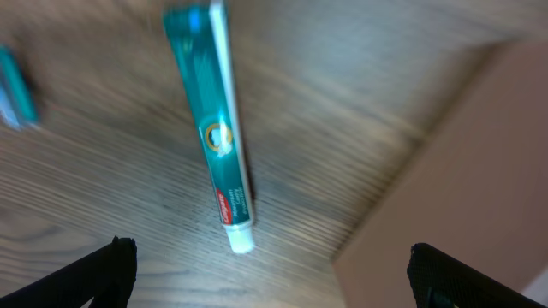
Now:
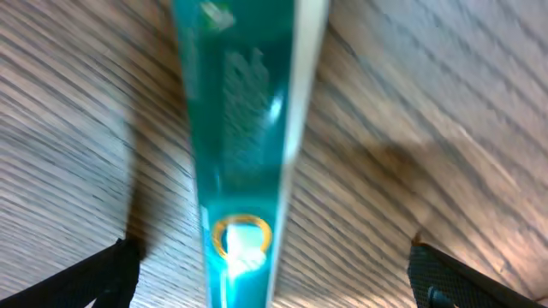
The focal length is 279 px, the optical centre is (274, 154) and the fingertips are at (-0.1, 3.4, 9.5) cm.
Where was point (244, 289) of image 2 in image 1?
[226, 166]
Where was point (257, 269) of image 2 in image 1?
[229, 153]
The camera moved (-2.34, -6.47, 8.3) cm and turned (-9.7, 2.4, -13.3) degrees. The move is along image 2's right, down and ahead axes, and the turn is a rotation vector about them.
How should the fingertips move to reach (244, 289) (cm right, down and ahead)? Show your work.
In image 1: (226, 166)
Lens distortion: small
Without the rotation = (226, 166) rotated by (9.7, -2.4, 13.3) degrees = (217, 106)
Disparity in y = 106 - 289 = -183 px
Pixels from centre = 106 - 154 = -48 px
Depth = (focal length * move down - pixels from centre * move ahead) / disparity = (279 * (-6.47) - (-48) * 8.3) / (-183) = (-1805.13 - (-398.4)) / (-183) = -1406.73 / (-183) = 7.7 cm
Right of the camera = (x - centre x) * depth / focal length = (244 - 274) * 7.7 / 279 = -0.8 cm
Down from the camera = (y - centre y) * depth / focal length = (289 - 154) * 7.7 / 279 = 3.7 cm
Offset = (right, down, depth) - fingertips = (-0.8, 3.7, 7.7) - (-0.1, 3.4, 9.5) = (-0.7, 0.3, -1.8) cm
If I closed now, would that point be between the fingertips? yes
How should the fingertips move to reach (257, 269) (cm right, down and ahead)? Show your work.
In image 1: (229, 153)
Lens distortion: small
Without the rotation = (229, 153) rotated by (9.7, -2.4, 13.3) degrees = (223, 93)
Disparity in y = 93 - 269 = -176 px
Pixels from centre = 93 - 154 = -61 px
Depth = (focal length * move down - pixels from centre * move ahead) / disparity = (279 * (-6.47) - (-61) * 8.3) / (-176) = (-1805.13 - (-506.3)) / (-176) = -1298.83 / (-176) = 7.4 cm
Right of the camera = (x - centre x) * depth / focal length = (257 - 274) * 7.4 / 279 = -0.5 cm
Down from the camera = (y - centre y) * depth / focal length = (269 - 154) * 7.4 / 279 = 3.1 cm
Offset = (right, down, depth) - fingertips = (-0.5, 3.1, 7.4) - (-0.1, 3.4, 9.5) = (-0.4, -0.3, -2.1) cm
If I closed now, would that point be between the fingertips? maybe
